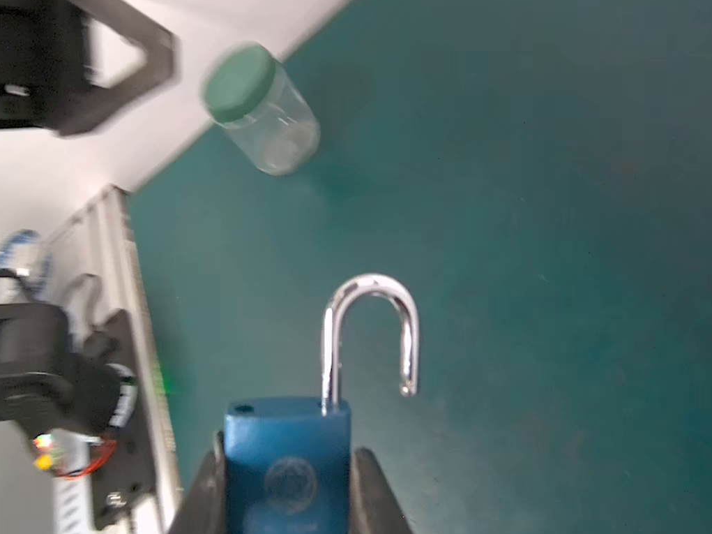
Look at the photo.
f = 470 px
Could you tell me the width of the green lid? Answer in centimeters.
7.7 centimeters

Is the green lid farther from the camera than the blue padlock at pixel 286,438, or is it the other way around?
the green lid

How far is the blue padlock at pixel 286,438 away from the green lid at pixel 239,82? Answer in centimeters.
39.9 centimeters

